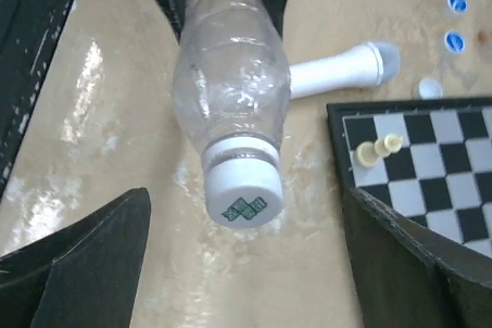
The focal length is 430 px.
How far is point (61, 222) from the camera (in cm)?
36.2
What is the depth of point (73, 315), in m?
0.084
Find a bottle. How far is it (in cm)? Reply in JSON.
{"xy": [230, 96], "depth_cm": 17.6}
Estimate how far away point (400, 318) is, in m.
0.093
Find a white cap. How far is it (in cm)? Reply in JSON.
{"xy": [242, 186], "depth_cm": 15.1}
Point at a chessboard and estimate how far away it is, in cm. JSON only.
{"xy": [486, 173], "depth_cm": 46.3}
